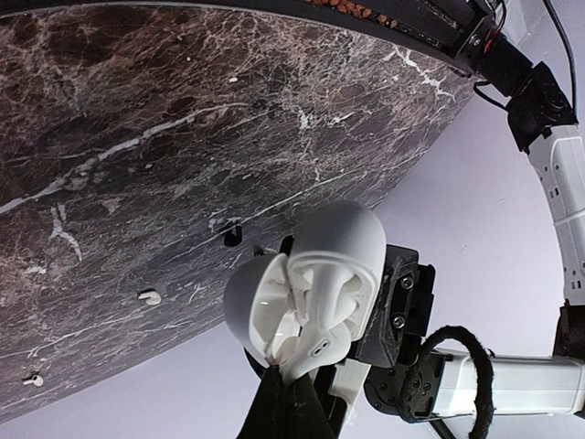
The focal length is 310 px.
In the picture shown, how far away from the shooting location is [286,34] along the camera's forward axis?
0.151m

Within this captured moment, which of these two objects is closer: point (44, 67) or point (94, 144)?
point (44, 67)

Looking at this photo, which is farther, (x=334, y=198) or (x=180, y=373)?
(x=180, y=373)

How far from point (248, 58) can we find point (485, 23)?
11.18 inches

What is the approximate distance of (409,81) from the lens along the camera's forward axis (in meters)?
0.283

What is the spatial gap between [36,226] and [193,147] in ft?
0.361

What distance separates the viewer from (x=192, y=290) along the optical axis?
0.410 meters

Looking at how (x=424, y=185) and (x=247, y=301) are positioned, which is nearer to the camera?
(x=247, y=301)

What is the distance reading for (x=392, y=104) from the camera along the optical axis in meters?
0.307

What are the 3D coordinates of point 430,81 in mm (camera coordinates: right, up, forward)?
(172, 161, 314)

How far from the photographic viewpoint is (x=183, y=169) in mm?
198

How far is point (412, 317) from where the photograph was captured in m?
0.164

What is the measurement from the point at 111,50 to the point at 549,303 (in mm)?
796

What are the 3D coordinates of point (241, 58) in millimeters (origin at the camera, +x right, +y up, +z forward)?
(-22, 85, 149)

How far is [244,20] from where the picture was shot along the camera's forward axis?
0.422 ft

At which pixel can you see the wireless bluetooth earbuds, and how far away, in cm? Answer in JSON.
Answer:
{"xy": [320, 346], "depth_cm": 7.9}

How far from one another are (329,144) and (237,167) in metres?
0.108

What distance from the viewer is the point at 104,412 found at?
522 millimetres

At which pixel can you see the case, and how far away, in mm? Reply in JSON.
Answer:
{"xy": [356, 240], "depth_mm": 71}
